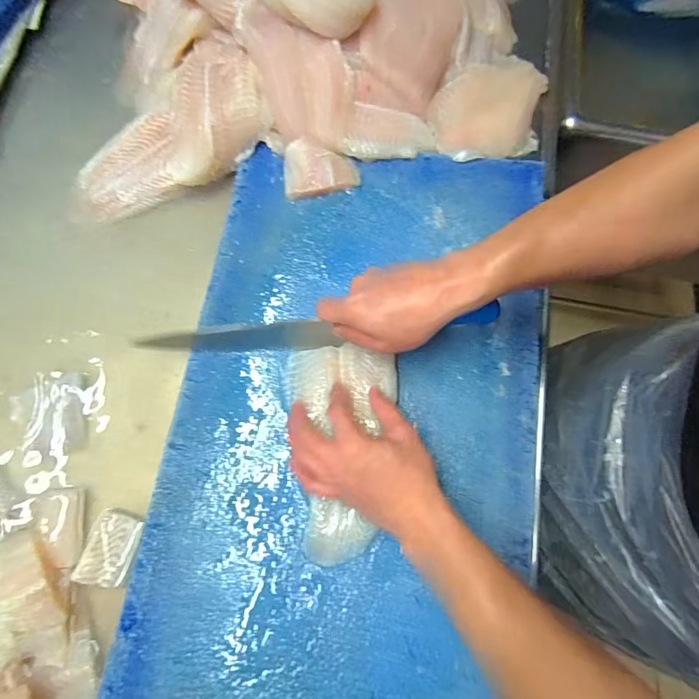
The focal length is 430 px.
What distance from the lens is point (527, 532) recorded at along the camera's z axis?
409 mm

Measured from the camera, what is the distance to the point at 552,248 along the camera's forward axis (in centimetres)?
33.0

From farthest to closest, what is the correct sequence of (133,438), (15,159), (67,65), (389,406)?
(67,65)
(15,159)
(133,438)
(389,406)

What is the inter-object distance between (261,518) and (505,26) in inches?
29.23

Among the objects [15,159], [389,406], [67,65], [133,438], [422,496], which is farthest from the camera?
[67,65]

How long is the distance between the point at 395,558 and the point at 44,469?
0.369m

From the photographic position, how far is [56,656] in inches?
15.62

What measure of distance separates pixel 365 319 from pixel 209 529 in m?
0.258

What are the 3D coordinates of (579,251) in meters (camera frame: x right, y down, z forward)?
(0.175, -0.074, 0.328)

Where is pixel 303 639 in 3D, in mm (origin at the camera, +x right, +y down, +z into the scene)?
(-42, 266, 395)

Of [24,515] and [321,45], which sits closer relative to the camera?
[24,515]

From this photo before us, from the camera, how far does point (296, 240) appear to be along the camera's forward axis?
1.683 feet

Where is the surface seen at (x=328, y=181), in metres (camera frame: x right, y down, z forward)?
(-0.025, -0.202, 0.519)

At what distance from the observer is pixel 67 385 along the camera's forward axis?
1.558 feet

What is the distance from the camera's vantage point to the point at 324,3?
49.9 cm

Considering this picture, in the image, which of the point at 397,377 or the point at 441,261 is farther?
the point at 397,377

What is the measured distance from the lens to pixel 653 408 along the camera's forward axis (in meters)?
0.321

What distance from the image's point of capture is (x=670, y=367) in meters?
0.330

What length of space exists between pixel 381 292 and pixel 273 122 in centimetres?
30.2

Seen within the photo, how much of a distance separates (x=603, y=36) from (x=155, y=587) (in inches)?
44.18

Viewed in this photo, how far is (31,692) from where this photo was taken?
390 mm

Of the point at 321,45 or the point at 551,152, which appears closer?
the point at 321,45

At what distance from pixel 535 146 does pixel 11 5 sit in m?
0.730
